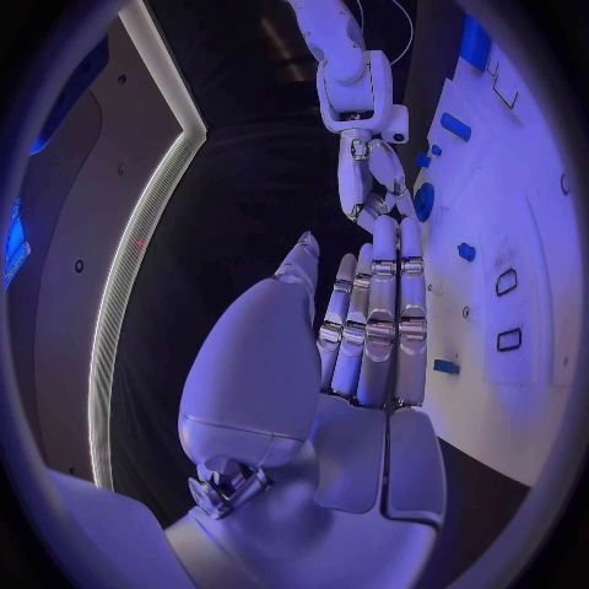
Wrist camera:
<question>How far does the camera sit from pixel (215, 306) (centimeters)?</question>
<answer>71.6</answer>
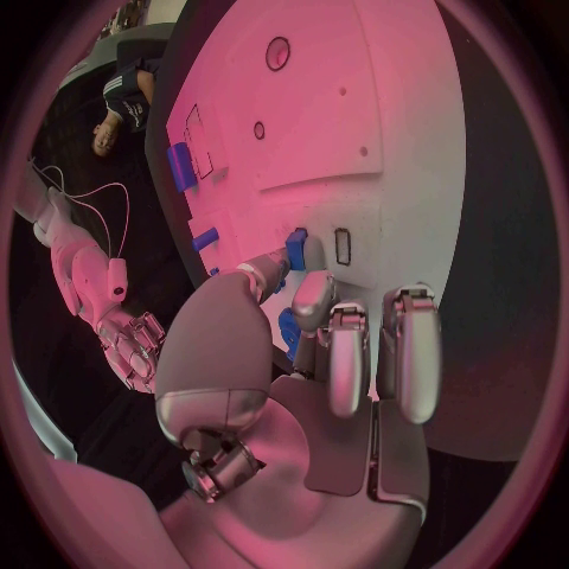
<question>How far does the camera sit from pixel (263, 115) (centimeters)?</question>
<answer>10.3</answer>
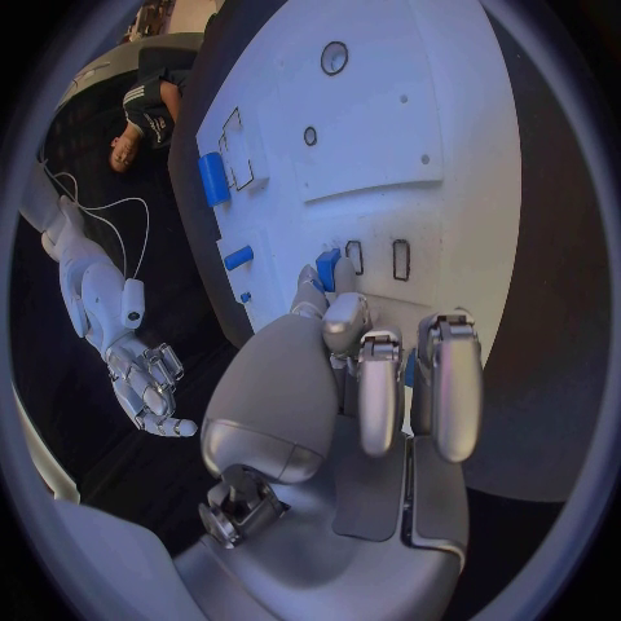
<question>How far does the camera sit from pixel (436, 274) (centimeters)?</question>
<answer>10.7</answer>
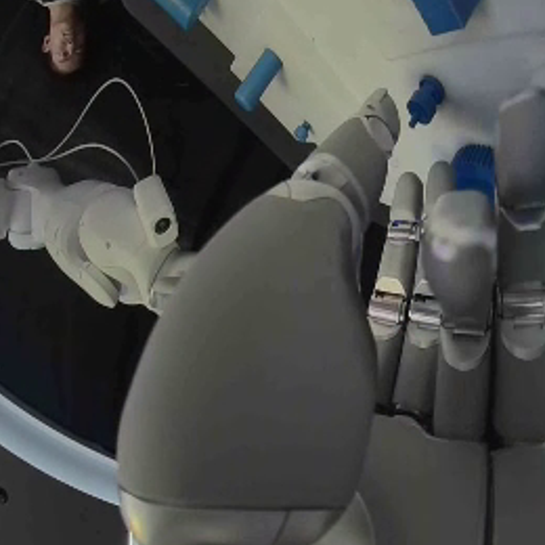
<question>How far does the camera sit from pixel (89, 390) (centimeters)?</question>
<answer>95.5</answer>
